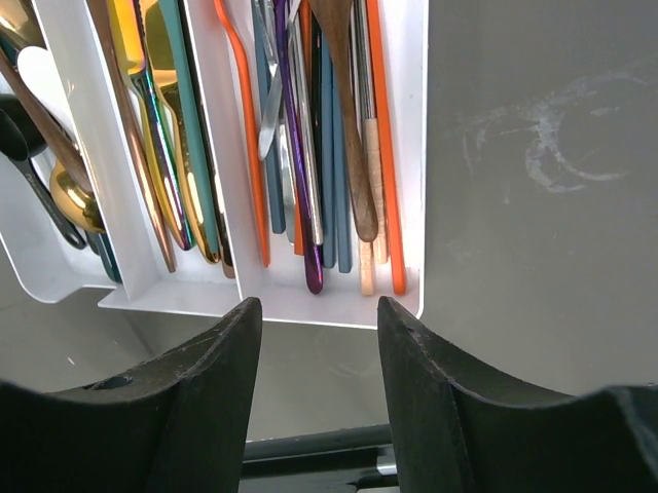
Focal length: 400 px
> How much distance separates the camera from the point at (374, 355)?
approx. 27.1 centimetres
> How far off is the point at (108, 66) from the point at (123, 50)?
approx. 1.4 centimetres
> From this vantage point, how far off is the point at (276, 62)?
approx. 19.8 centimetres
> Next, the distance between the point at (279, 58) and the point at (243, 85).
approx. 2.4 centimetres
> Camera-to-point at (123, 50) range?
approx. 21.7 centimetres
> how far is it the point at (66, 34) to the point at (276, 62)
approx. 11.0 centimetres
